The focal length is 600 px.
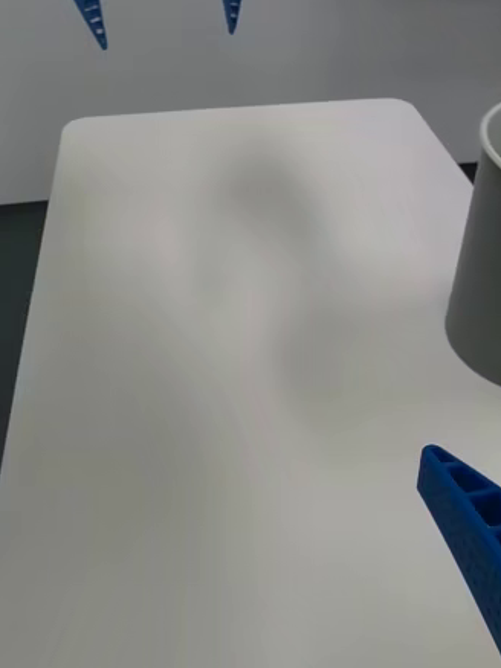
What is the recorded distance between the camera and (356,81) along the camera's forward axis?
1911mm

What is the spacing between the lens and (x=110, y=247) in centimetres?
74.1

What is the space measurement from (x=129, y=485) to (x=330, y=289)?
12.97 inches

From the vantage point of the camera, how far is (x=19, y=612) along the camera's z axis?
44.1 centimetres

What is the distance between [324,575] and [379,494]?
0.088 metres

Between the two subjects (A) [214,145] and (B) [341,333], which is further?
(A) [214,145]

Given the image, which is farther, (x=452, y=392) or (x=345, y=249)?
(x=345, y=249)

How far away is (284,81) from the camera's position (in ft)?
6.108

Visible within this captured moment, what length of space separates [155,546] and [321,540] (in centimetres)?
13.4

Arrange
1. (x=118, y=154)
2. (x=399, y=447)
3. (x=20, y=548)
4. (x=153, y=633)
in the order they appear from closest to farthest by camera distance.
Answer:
(x=153, y=633) → (x=20, y=548) → (x=399, y=447) → (x=118, y=154)

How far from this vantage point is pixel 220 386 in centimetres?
60.4

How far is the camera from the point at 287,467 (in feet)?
1.793

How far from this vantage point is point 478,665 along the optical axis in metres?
0.445

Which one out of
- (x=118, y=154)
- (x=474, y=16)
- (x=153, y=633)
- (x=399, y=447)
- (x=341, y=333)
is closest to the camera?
(x=153, y=633)

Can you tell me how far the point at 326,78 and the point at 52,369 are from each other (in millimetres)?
1605

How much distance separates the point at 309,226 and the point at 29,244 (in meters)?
1.425

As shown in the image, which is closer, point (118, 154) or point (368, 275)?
point (368, 275)

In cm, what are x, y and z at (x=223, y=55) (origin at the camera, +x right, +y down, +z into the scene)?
(-7.9, -84.3, 176.3)

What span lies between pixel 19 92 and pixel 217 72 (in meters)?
0.606

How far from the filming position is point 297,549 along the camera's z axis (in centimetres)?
49.5

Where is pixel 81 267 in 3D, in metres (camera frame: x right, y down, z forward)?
(-0.204, -0.081, 0.711)

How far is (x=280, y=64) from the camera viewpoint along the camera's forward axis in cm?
181.9

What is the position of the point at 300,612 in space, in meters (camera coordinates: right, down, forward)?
(0.036, 0.207, 0.462)
